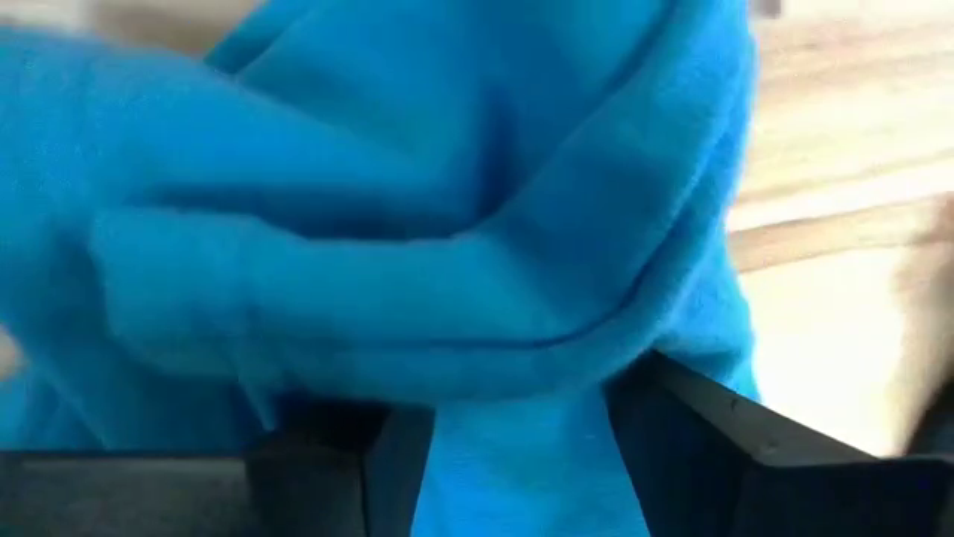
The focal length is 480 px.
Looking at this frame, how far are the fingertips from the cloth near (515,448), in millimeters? About 20mm straight-line.
